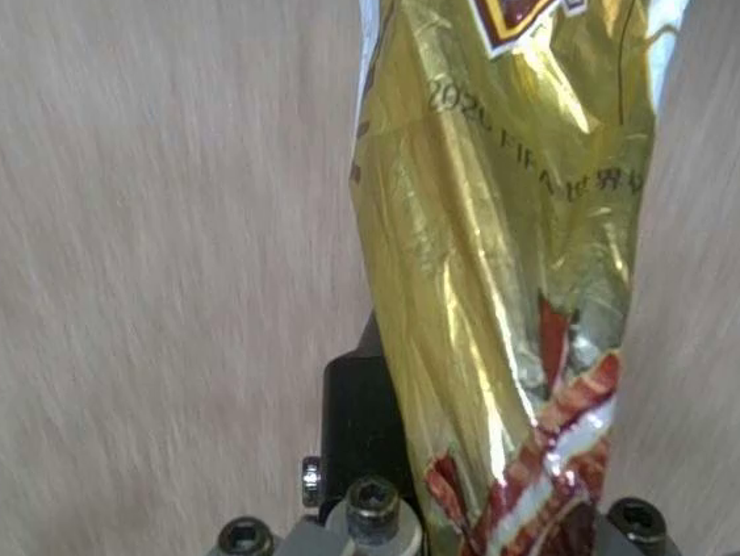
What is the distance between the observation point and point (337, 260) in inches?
10.21

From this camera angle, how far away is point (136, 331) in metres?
0.245

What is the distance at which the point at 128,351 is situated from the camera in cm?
24.3

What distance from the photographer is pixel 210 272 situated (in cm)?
25.5

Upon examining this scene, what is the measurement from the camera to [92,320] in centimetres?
24.5

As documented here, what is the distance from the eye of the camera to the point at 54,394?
234 mm

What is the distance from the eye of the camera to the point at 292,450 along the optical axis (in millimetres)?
240

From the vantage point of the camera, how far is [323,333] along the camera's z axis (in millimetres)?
252

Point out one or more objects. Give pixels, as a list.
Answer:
- gold snack wrapper (509, 246)
